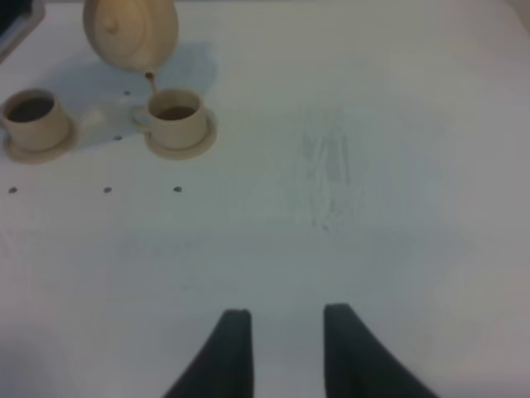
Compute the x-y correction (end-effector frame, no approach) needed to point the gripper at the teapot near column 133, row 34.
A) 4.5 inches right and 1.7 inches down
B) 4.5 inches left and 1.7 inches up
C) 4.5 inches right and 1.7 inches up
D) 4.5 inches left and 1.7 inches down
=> B
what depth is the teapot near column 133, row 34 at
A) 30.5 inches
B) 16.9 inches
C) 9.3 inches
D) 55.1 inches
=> B
